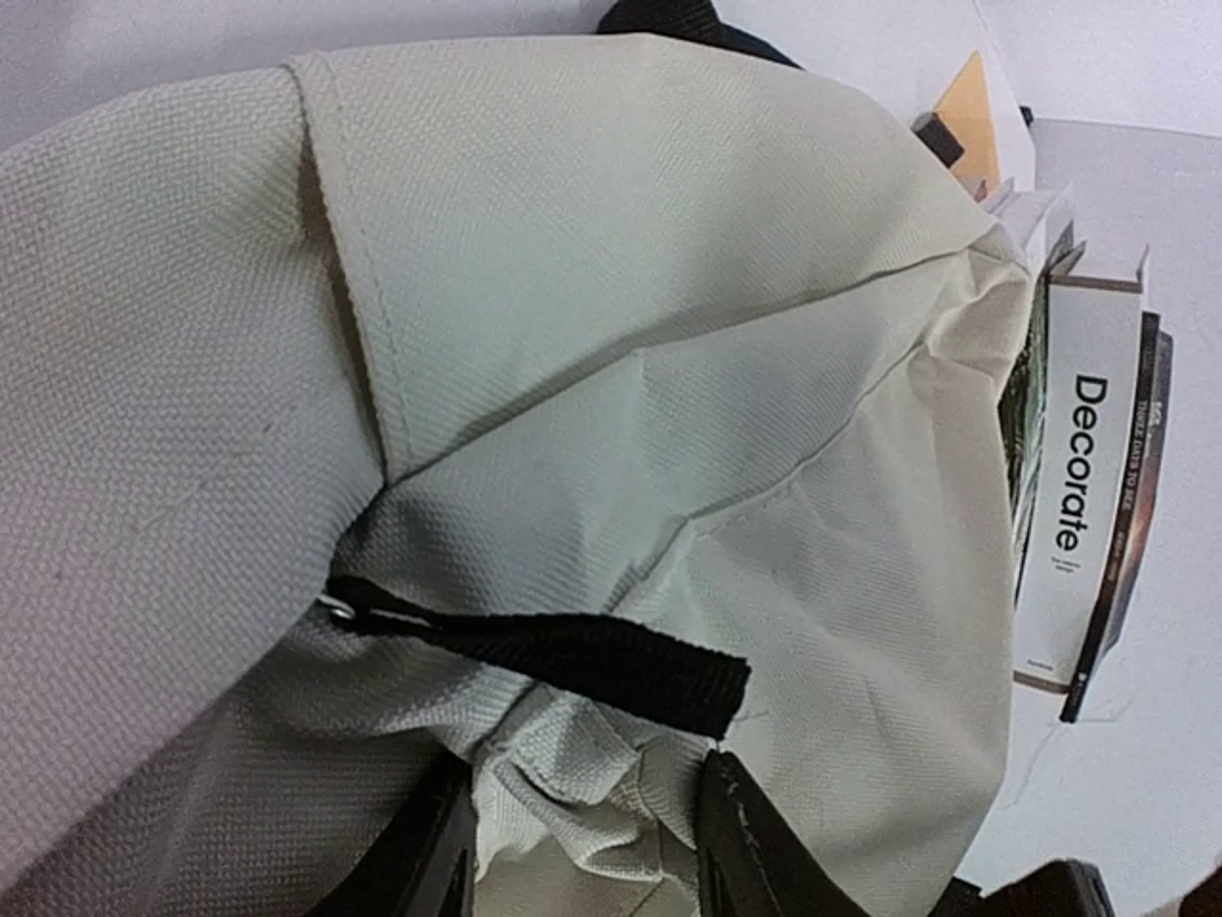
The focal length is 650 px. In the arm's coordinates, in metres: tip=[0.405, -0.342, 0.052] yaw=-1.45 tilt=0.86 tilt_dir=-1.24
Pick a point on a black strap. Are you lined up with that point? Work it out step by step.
Black strap: pixel (673, 682)
Spot straight below the gripper: (597, 776)
Gap right in the picture ~ -0.002 m
Gap up in the picture ~ 0.026 m
Picture right, in the arm's axes = (cos(yaw), sin(yaw)) = (cos(-1.45), sin(-1.45)) = (0.121, -0.993)
Picture up, in the arm's axes = (-sin(yaw), cos(yaw)) = (0.993, 0.121)
Move = gap right * picture right + gap up * picture up = -0.002 * (0.121, -0.993) + 0.026 * (0.993, 0.121) = (0.026, 0.005) m
Target = tip + move = (0.405, -0.342) + (0.026, 0.005) = (0.431, -0.337) m
Length of the move = sqrt(0.026**2 + 0.005**2) = 0.026 m
Lined up (within 0.02 m)? 0.026 >= 0.02, so no
